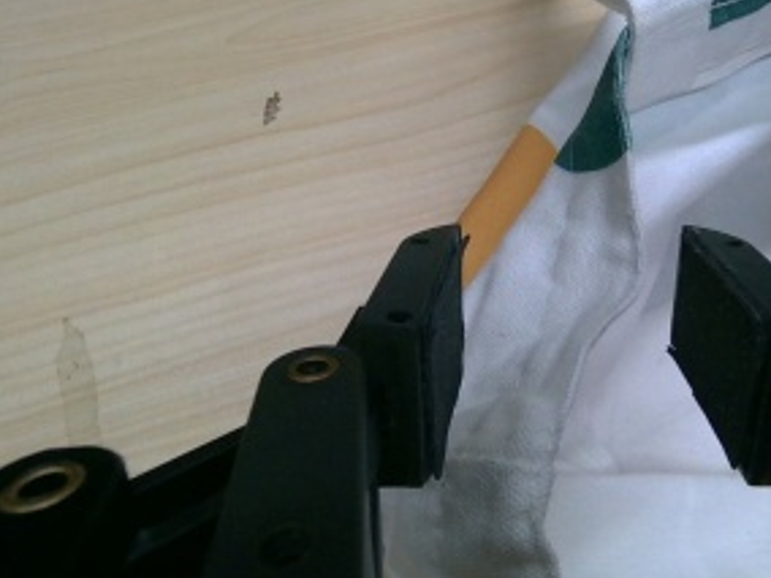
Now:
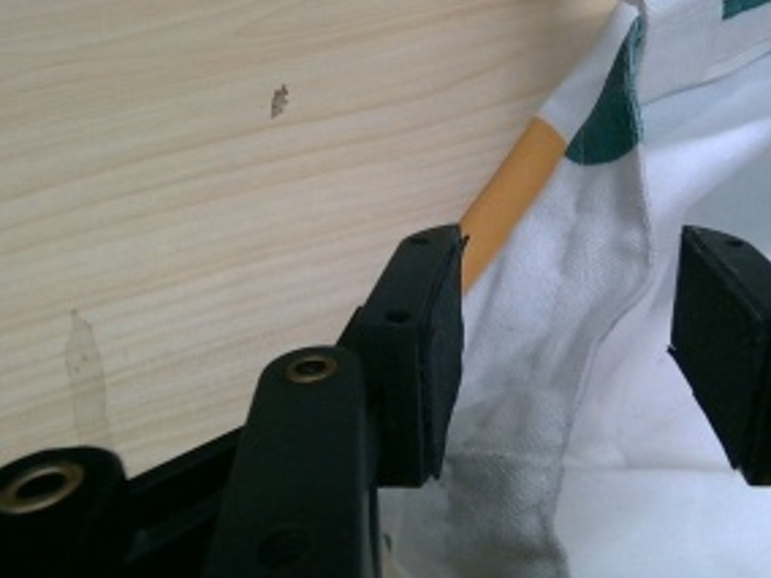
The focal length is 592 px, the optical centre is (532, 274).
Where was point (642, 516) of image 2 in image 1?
[633, 520]
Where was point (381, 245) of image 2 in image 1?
[374, 251]
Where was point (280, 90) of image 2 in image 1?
[273, 98]
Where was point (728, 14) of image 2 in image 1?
[715, 24]
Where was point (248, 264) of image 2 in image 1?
[240, 271]
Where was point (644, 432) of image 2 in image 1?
[636, 437]
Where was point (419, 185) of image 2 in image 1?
[411, 192]
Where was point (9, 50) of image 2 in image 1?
[0, 57]
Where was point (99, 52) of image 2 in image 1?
[90, 60]
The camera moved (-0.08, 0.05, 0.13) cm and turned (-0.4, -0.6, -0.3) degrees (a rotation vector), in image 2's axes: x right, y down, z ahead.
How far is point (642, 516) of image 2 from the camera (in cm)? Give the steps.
In image 1: (633, 520)
Lens distortion: small
Corrected for the turn = (633, 520) rotated by (0.4, 0.6, 0.3) degrees = (638, 516)
Shift in x = 638 - 642 = -4 px, too small to triangulate
Depth ≈ 15.5 cm
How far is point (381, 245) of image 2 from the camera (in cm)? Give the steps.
In image 1: (374, 251)
Lens distortion: small
Corrected for the turn = (374, 251) rotated by (0.4, 0.6, 0.3) degrees = (381, 246)
Shift in y = 246 - 245 = 1 px, too small to triangulate
Depth ≈ 21.2 cm
